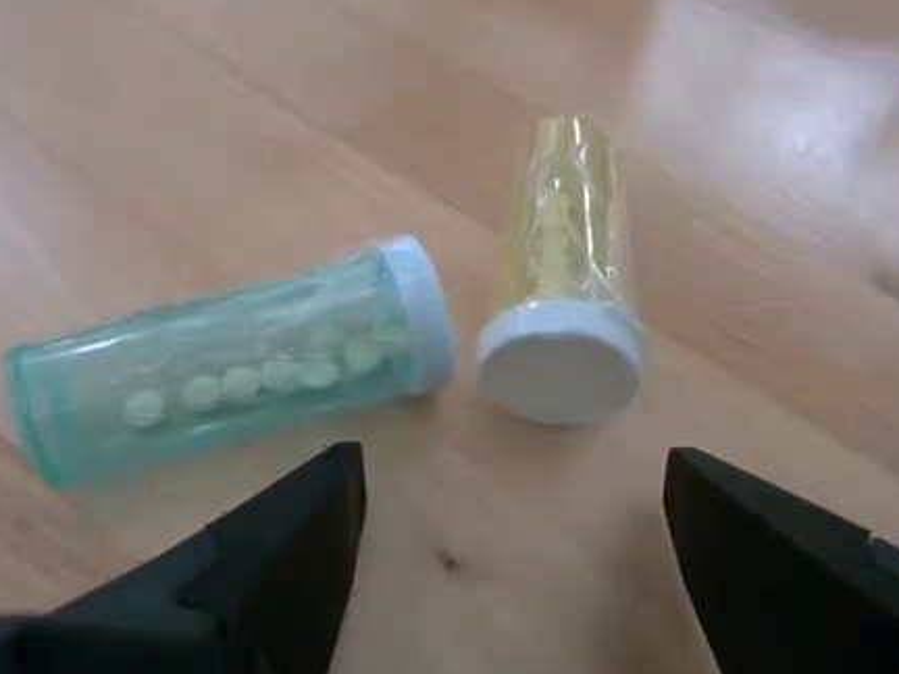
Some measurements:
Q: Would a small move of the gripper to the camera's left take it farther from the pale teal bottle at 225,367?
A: No.
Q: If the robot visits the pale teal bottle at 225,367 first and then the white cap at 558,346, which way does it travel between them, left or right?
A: Right.
